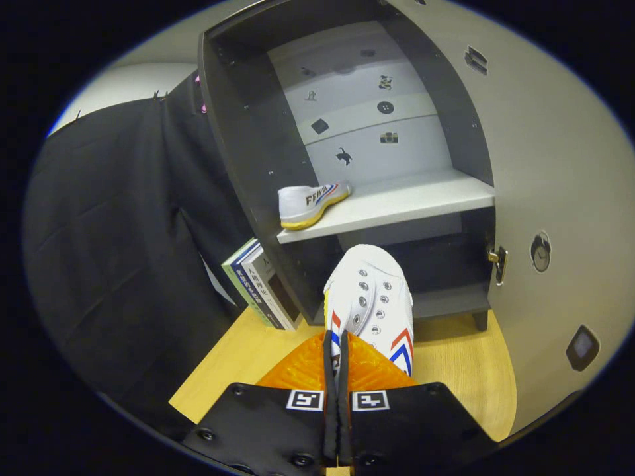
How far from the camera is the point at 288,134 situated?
453mm

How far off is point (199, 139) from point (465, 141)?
924 mm

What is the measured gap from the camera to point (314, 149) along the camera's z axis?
52.1 centimetres

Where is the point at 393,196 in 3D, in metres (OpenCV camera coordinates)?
(0.127, -0.082, 0.346)

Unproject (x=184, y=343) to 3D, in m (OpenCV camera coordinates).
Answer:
(-0.595, 0.506, 0.700)

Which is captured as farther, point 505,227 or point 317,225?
point 317,225

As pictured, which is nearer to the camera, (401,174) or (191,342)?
(401,174)

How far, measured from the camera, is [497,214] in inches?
7.78

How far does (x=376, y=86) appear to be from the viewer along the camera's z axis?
1.272 ft

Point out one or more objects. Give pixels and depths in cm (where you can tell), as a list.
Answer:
- wooden tabletop (460,370): 23.5 cm
- hinge (498,261): 20.4 cm
- white sneaker (374,301)
- cabinet door (559,172)
- shoe cabinet (242,132): 30.0 cm

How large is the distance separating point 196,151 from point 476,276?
1043 millimetres

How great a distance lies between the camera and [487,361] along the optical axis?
0.219 m

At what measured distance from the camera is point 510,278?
0.173 meters

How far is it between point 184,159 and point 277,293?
80.3 cm

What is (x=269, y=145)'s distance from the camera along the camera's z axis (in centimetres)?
37.1

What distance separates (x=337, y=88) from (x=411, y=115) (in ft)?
0.662

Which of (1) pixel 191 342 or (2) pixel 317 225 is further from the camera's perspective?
(1) pixel 191 342

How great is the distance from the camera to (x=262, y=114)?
0.358 metres
